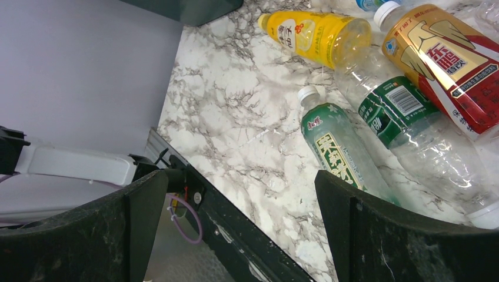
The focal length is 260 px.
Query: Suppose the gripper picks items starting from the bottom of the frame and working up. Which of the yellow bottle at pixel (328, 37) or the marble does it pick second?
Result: the yellow bottle
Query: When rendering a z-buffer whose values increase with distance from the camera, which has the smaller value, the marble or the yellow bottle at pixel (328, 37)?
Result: the yellow bottle
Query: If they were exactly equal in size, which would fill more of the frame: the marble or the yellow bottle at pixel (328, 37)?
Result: the yellow bottle
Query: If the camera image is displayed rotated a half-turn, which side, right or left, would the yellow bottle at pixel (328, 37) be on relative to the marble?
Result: left
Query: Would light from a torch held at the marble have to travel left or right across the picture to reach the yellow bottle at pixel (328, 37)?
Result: right
